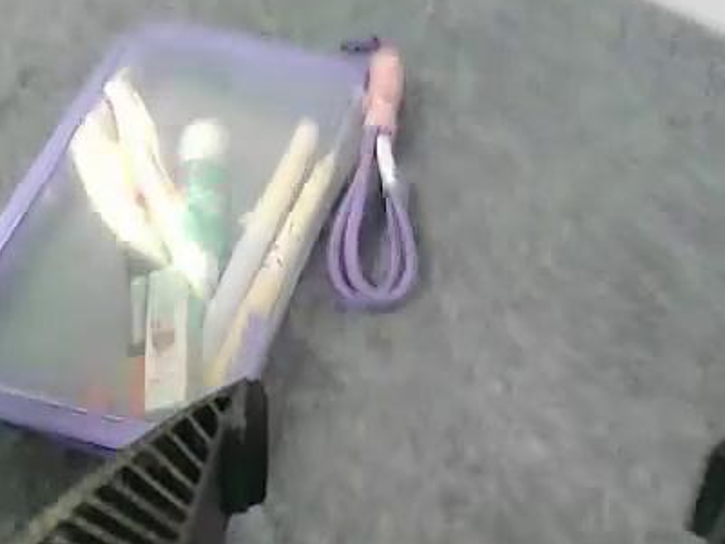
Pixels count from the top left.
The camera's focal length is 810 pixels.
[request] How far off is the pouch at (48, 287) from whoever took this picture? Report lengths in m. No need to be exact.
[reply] About 0.32m.
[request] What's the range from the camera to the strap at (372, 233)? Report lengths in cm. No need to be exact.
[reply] About 36cm.
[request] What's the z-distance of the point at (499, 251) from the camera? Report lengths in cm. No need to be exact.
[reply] About 36cm.
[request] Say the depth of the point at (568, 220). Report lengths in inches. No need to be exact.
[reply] About 15in.
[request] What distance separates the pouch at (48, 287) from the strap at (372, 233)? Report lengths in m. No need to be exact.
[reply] About 0.14m.
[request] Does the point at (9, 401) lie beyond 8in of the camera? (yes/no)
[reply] Yes.
